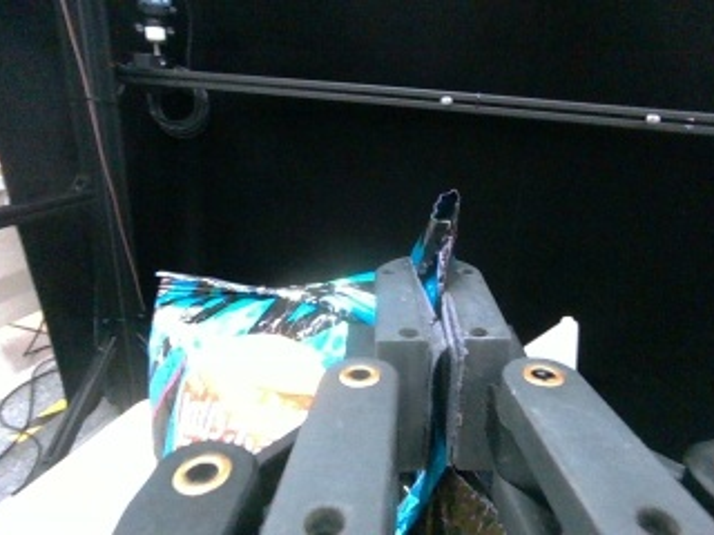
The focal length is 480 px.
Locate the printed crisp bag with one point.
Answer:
[239, 357]

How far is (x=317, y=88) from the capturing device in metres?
1.160

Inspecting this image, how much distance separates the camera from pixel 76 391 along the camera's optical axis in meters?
1.399

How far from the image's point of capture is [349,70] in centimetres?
117.3

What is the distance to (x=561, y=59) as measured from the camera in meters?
1.015

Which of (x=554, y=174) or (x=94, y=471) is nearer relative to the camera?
(x=94, y=471)

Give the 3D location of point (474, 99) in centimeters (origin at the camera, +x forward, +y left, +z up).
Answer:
(106.6, -26.2, 37.6)

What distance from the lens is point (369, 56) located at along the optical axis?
1.147 meters

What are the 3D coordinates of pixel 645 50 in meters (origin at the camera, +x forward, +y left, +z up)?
(0.959, -0.592, 0.446)

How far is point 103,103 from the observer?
4.025 ft

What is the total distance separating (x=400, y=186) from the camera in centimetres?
121.9

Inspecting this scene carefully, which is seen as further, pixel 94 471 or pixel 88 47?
pixel 88 47

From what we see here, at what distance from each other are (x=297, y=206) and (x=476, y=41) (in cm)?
61.0

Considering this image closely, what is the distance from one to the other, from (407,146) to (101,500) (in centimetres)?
95.5

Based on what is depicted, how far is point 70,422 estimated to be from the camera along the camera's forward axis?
4.436 feet

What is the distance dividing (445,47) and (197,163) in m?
0.758

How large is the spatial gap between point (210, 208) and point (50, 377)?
2.952ft
